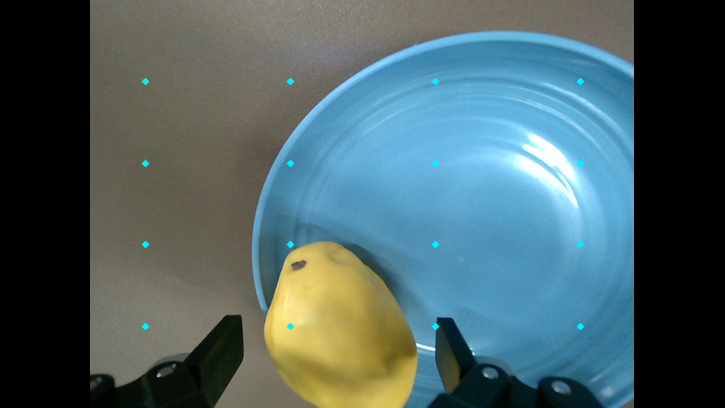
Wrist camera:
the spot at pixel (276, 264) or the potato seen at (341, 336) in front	the potato seen at (341, 336)
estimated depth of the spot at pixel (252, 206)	6.8 in
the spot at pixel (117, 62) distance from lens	6.2 in
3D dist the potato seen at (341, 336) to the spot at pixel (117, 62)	6.5 in
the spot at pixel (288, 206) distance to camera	6.2 in
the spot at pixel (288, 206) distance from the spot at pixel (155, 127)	3.2 in
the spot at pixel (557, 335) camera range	6.7 in
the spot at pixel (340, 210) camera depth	6.4 in
